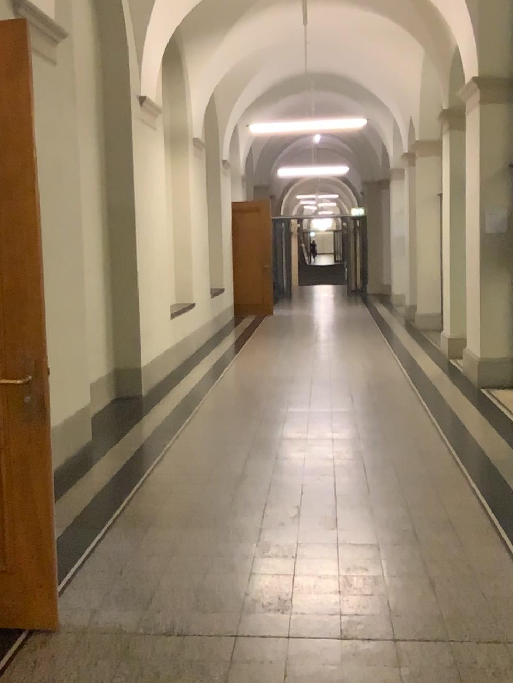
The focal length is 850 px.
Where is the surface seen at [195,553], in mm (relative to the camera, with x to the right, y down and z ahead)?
(-295, 1027, 4133)

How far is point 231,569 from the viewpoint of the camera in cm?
393

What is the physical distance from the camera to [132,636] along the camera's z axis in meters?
3.28

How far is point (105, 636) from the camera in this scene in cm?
328

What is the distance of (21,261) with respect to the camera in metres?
3.19

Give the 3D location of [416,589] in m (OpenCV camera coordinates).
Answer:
(0.68, 1.06, 3.67)

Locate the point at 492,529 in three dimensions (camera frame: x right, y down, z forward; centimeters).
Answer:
(119, 95, 434)

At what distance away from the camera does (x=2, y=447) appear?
329 cm

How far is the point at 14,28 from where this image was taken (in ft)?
10.2

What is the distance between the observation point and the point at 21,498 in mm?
3278

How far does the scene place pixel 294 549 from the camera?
4.15 metres

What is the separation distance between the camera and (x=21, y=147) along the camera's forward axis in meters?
3.15
